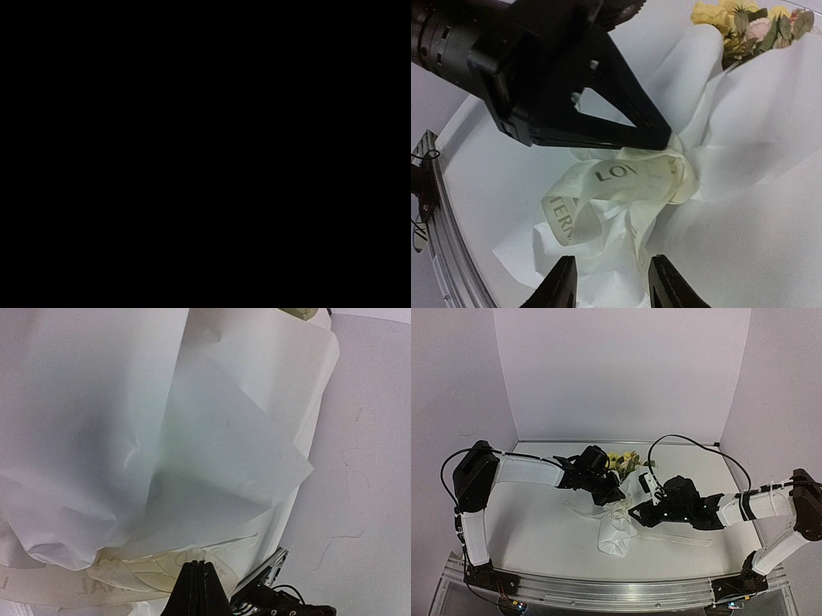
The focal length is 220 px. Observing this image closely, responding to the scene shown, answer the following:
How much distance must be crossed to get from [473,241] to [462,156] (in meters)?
0.199

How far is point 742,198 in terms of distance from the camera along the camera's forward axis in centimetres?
18.1

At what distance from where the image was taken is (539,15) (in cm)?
7.4

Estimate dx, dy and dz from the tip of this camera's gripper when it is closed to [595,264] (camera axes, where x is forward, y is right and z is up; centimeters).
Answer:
(5.2, -1.4, -2.8)

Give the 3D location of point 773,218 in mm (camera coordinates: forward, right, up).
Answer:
(160, 149, -59)

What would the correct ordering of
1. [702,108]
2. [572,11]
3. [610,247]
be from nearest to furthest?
[572,11]
[610,247]
[702,108]

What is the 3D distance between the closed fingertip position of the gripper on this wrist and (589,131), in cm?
6.4

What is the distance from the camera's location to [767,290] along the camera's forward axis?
0.440 feet

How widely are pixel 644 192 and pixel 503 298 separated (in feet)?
0.803

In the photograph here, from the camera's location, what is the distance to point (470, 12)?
0.082 m

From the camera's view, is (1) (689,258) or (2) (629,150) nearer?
(2) (629,150)

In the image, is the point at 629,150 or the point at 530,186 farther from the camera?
the point at 530,186

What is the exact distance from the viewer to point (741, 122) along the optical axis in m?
0.127

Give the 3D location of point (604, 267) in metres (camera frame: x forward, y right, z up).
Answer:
(0.142, -0.005, -0.080)

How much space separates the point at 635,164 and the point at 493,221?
25.7 cm

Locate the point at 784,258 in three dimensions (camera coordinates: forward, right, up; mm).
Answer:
(140, 154, -93)

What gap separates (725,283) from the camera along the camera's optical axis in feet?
0.502

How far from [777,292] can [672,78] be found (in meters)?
0.217

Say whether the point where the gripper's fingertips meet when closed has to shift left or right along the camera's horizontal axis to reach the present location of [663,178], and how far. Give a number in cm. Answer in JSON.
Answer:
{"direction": "right", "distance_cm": 3.0}

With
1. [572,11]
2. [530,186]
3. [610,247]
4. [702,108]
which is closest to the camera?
[572,11]

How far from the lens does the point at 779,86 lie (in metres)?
0.120

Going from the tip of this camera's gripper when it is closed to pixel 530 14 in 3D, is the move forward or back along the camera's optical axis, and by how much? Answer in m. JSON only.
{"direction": "back", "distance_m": 0.022}

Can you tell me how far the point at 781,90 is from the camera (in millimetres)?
119

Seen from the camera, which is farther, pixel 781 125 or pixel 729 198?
pixel 729 198

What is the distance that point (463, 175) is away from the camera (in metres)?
0.358

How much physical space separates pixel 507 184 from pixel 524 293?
157 mm

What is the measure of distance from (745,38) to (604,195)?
0.879ft
